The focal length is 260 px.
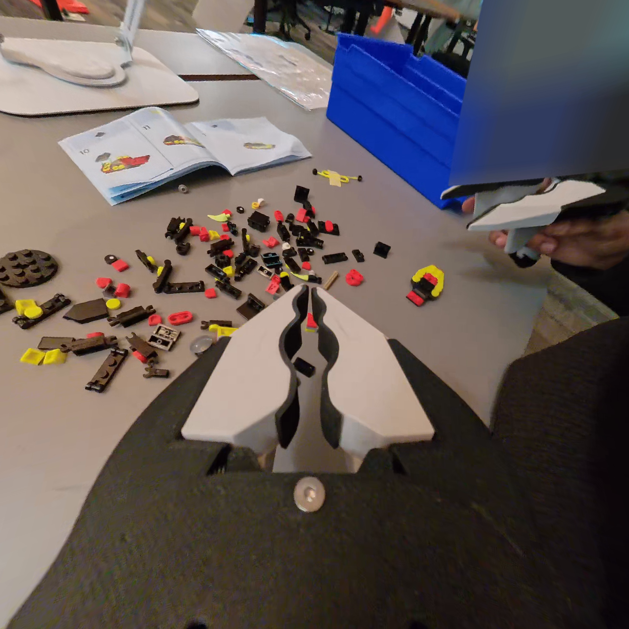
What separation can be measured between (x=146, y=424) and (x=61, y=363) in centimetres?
14.6

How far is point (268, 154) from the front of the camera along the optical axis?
34.1 centimetres

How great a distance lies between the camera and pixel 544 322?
4.973ft

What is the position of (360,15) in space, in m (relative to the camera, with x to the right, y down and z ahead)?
(0.410, -2.646, 2.336)

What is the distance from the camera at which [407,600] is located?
0.04 meters

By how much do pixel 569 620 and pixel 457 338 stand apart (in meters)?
0.25

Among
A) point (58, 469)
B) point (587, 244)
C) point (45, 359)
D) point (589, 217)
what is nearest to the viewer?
point (58, 469)

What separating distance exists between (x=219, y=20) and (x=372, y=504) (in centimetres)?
292.8

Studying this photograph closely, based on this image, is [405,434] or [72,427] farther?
[72,427]

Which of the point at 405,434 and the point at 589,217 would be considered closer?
the point at 405,434

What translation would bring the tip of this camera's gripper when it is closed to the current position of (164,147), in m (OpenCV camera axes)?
(-0.151, -0.154, 0.112)

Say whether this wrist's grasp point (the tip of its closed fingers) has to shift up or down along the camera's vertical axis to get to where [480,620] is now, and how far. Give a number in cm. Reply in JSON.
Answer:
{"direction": "down", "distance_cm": 5.8}

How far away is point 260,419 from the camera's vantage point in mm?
68

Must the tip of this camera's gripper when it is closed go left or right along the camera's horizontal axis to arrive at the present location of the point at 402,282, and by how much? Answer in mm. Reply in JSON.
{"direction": "right", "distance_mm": 96}

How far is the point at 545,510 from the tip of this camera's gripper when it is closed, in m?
0.20

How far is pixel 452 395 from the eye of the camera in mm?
75

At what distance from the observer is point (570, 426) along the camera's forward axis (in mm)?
179

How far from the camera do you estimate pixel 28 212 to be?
0.686 ft

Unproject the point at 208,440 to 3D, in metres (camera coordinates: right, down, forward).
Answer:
(-0.026, 0.030, 0.064)

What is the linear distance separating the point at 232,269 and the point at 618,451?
11.22 inches

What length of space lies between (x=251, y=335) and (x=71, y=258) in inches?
7.70

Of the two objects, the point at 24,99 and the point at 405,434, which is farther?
the point at 24,99

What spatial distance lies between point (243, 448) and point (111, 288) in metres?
0.19

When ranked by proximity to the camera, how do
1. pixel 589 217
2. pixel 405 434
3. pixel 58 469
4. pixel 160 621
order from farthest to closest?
1. pixel 589 217
2. pixel 58 469
3. pixel 405 434
4. pixel 160 621

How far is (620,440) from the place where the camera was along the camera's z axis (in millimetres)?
156

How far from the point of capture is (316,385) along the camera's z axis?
0.20 m

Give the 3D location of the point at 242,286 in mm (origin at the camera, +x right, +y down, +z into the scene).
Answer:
(-62, -24, 227)
